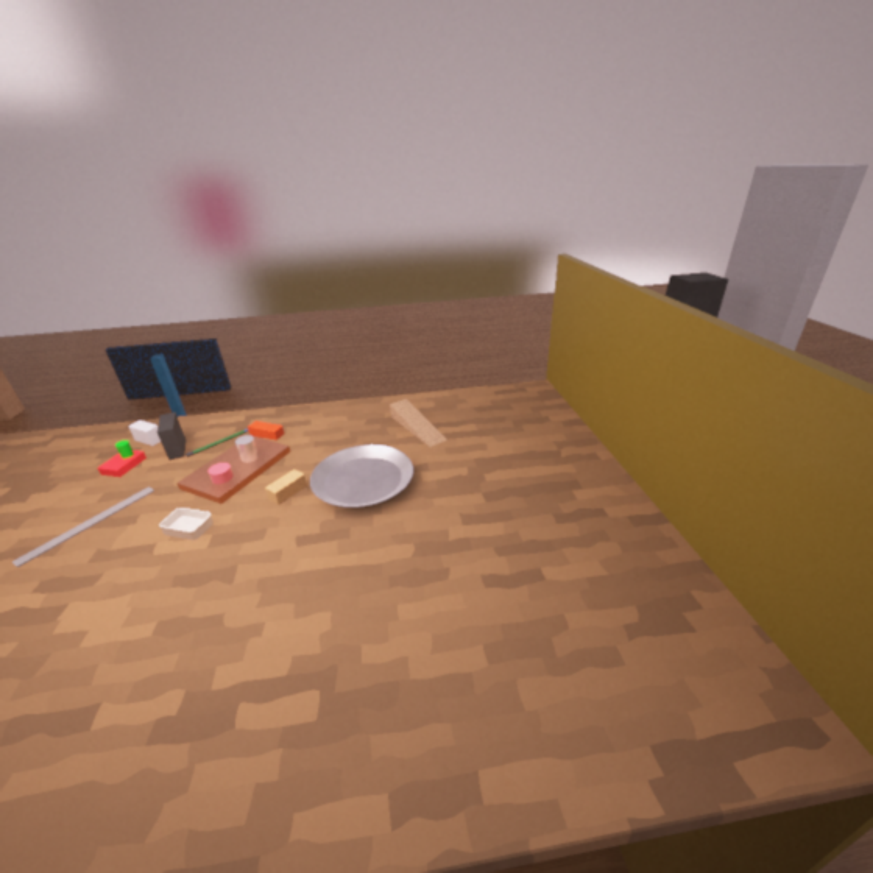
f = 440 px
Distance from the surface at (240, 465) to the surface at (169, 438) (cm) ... 18 cm
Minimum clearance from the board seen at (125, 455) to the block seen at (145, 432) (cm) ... 5 cm
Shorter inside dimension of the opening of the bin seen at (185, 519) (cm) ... 4 cm
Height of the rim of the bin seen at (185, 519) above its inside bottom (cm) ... 2 cm
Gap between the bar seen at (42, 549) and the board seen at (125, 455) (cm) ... 9 cm
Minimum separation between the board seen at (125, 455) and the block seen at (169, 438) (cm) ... 5 cm
